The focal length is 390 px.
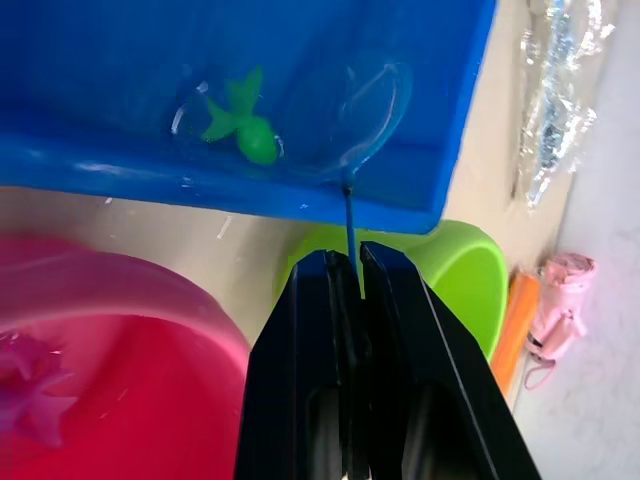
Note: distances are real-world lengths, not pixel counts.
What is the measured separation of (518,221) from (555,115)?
4.71 inches

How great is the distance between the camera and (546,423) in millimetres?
645

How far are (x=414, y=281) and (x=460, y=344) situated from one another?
14 mm

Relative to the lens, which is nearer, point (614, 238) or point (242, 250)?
point (242, 250)

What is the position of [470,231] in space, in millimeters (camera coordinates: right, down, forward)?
(74, -4, 190)

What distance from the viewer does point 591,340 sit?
58.2 centimetres

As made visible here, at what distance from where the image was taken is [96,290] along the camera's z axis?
8.7cm

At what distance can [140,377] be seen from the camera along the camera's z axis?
0.506 feet

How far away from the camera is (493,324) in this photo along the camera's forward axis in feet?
0.77

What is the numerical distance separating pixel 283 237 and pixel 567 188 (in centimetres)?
49.0

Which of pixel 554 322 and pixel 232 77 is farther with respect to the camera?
pixel 554 322

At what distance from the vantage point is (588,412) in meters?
0.60

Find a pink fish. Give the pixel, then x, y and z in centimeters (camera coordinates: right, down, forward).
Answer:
(31,400), at (-10.1, 5.7, 13.5)

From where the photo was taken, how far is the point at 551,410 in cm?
63.8

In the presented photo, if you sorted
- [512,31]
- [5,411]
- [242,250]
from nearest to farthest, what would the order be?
[5,411] → [242,250] → [512,31]

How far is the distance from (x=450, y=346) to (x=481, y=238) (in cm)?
14.6

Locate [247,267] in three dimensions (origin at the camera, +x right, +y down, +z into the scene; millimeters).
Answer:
(-39, 15, 210)

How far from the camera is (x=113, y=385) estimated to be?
156mm
